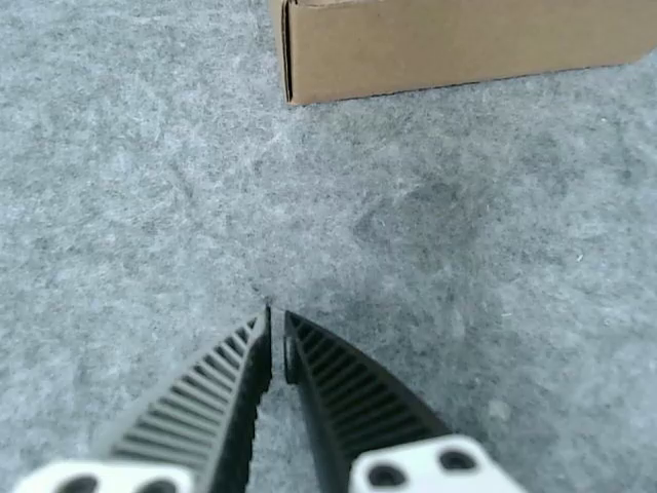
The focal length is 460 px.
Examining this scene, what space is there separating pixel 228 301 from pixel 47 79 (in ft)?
0.355

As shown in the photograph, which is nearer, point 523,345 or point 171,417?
point 171,417

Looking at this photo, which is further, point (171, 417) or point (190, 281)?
point (190, 281)

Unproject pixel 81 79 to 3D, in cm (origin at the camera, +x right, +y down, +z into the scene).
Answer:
(-9.0, -6.2, 17.0)

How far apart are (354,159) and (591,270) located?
0.085 meters

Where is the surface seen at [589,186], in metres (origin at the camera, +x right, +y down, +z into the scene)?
(0.087, -0.021, 0.155)

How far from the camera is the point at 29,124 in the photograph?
166 mm

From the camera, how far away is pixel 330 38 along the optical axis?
13.6 cm

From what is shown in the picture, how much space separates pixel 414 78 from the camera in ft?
0.519

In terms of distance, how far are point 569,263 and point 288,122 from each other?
104mm

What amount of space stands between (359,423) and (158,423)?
0.121ft

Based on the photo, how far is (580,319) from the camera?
5.74 inches

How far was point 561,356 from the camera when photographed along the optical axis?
14.4 cm

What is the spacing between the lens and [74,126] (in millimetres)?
165

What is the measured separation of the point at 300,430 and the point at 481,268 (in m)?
0.076

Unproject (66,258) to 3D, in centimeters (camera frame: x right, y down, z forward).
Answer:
(-8.7, 0.3, 15.4)

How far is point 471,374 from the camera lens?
14.3 cm

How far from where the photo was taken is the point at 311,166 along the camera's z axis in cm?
15.9

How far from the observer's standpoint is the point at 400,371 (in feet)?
0.470

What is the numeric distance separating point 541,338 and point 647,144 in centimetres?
7.7
